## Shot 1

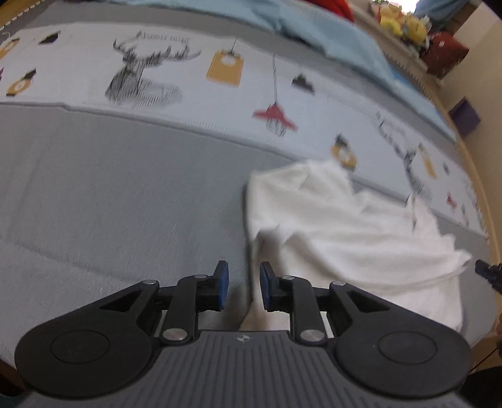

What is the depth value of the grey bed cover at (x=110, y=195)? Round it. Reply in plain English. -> In this image, the depth of the grey bed cover at (x=110, y=195) is roughly 22 cm.
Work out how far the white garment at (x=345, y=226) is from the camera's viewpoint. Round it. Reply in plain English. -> The camera's distance to the white garment at (x=345, y=226) comes out to 28 cm.
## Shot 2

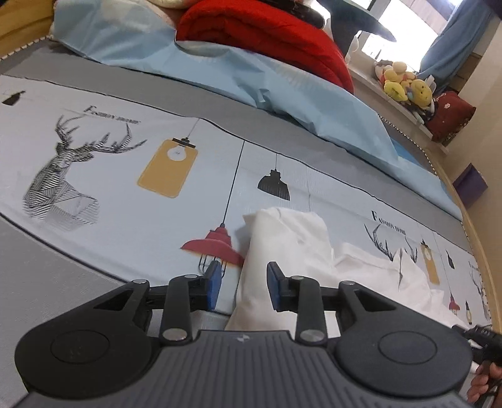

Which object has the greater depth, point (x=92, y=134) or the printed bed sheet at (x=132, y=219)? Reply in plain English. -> Comparing how far point (x=92, y=134) and the printed bed sheet at (x=132, y=219) are from the camera, the farther is point (x=92, y=134).
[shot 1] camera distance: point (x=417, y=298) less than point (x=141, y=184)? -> No
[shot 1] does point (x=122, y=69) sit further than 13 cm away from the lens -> Yes
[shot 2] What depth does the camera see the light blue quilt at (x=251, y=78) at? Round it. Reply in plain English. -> The light blue quilt at (x=251, y=78) appears at a camera distance of 54 cm.
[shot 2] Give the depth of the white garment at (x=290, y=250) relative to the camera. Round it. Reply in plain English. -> By my estimate, the white garment at (x=290, y=250) is 26 cm from the camera.
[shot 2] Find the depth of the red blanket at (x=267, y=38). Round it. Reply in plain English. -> The picture puts the red blanket at (x=267, y=38) at a depth of 50 cm.
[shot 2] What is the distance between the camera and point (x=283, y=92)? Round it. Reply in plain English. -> The camera sees point (x=283, y=92) at a depth of 54 cm.
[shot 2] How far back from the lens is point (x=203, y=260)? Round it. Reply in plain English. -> Relative to the camera, point (x=203, y=260) sits at a depth of 26 cm.
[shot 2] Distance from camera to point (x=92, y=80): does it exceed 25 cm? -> Yes
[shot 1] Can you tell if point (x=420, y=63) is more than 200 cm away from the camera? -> No
